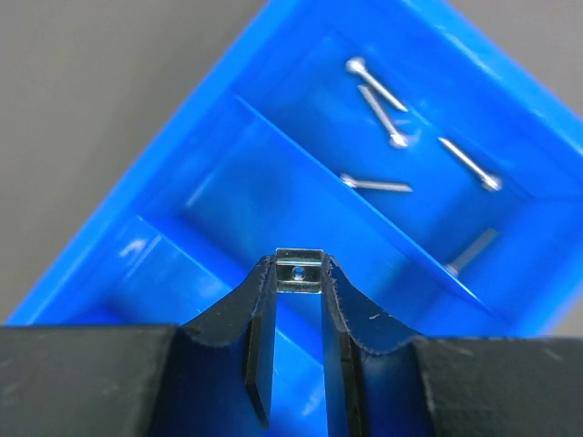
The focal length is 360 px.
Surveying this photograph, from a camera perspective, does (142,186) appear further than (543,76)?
No

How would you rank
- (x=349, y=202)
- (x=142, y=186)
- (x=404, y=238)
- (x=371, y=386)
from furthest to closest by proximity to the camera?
1. (x=349, y=202)
2. (x=404, y=238)
3. (x=142, y=186)
4. (x=371, y=386)

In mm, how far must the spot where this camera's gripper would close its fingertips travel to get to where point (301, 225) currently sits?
97

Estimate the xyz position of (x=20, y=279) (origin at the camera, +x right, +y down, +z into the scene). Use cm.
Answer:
(-19.5, 4.2, 24.9)

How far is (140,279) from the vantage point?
244 millimetres

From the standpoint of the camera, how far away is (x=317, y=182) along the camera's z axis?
0.801 ft

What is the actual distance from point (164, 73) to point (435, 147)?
196 mm

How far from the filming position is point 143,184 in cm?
16.5

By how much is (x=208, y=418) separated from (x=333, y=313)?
0.164ft

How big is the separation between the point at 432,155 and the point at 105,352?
246 millimetres

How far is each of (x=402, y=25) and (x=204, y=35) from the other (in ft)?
0.456

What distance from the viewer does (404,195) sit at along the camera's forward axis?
0.805 ft

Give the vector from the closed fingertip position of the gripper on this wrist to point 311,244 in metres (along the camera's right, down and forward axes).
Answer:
(0.010, -0.002, 0.096)

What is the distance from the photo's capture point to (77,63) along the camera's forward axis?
24.7 cm

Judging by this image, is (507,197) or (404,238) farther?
(507,197)

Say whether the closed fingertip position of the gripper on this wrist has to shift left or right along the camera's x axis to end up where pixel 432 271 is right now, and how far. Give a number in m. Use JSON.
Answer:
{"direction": "right", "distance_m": 0.084}

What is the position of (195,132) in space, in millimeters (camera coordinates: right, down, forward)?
(-49, -42, 171)

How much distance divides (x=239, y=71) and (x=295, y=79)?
0.280 feet

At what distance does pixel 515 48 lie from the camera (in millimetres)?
248

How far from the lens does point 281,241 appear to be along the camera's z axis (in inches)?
9.65

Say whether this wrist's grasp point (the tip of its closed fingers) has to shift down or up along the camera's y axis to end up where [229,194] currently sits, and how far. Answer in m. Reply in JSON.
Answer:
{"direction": "up", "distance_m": 0.036}

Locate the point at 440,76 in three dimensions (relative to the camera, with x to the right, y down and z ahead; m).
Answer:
(0.080, -0.079, 0.195)

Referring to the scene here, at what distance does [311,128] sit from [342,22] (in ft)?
0.222

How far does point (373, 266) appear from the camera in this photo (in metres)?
0.246

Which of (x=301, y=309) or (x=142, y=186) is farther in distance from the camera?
(x=301, y=309)

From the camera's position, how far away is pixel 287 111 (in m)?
0.244

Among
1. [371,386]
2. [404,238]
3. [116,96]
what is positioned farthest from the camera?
[116,96]
